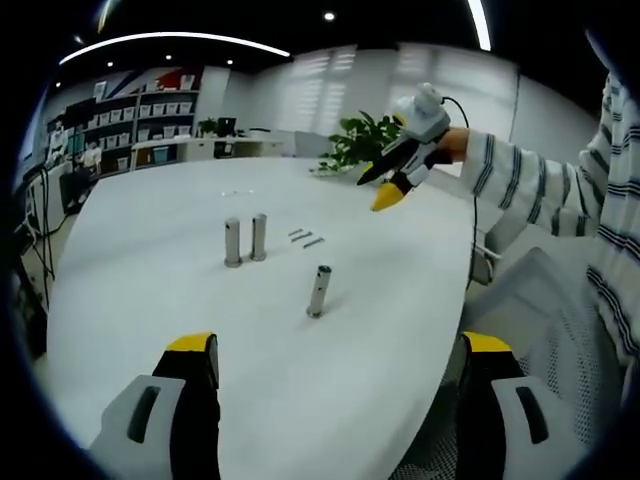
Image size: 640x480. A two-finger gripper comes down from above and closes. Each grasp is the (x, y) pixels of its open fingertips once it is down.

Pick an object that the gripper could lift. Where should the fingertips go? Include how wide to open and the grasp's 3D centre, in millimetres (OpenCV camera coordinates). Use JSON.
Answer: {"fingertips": [[298, 284], [340, 300]], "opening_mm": 46, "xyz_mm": [-15, 49, 214]}

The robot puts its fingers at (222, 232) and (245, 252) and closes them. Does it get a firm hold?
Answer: Yes

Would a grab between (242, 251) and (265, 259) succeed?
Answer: No

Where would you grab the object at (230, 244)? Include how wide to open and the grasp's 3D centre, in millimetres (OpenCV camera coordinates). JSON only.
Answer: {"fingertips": [[217, 242], [247, 241]], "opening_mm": 41, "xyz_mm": [-133, -4, 255]}

